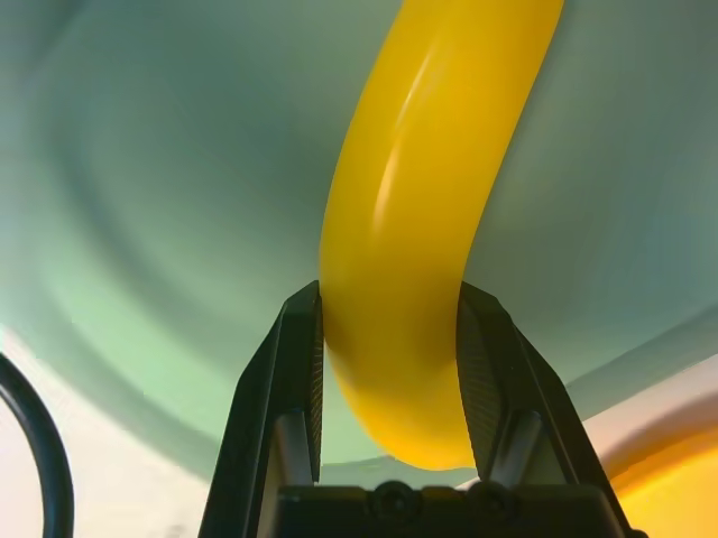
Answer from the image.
Input: Please tell me the depth of point (x=563, y=119) as seen from the camera. Measure in inches.
Output: Along the camera's viewing axis, point (x=563, y=119) is 5.1 inches out.
Input: please estimate depth for the banana at pixel (x=420, y=214)
Measure in inches.
Output: The camera sees the banana at pixel (x=420, y=214) at a depth of 4.1 inches.
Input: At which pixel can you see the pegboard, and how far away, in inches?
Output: No pegboard in view, so I can't say.
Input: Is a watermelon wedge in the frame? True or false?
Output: false
